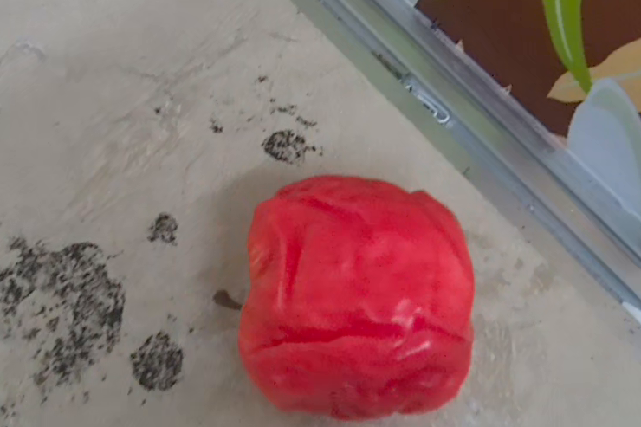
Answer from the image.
**Question:** Set the gripper width for the red apple at pixel <355, 297>: how wide is it (inches)? Leave out the unit.
**Answer:** 2.3

**Question:** How far away from the viewer does the red apple at pixel <355, 297> sit (inches)? Leave out the unit.
**Answer:** 5.8

